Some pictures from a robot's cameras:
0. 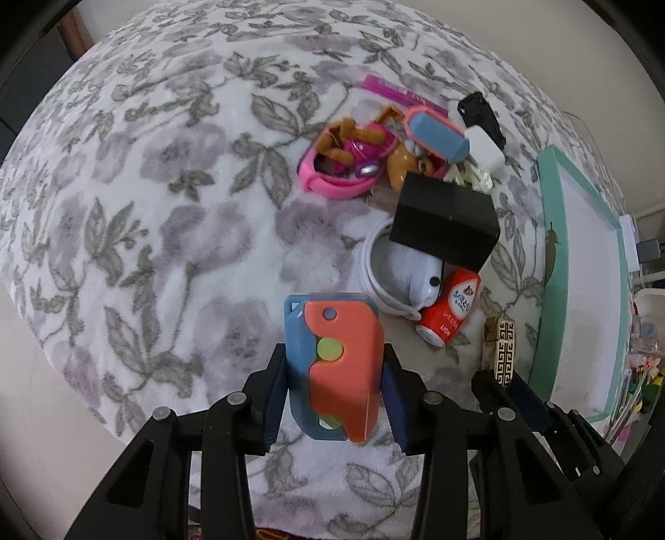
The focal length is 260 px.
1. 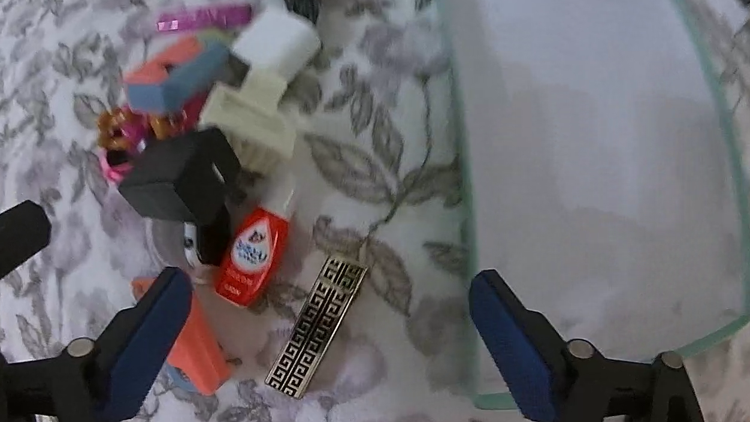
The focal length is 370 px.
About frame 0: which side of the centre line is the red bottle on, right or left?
right
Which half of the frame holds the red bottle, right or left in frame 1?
left
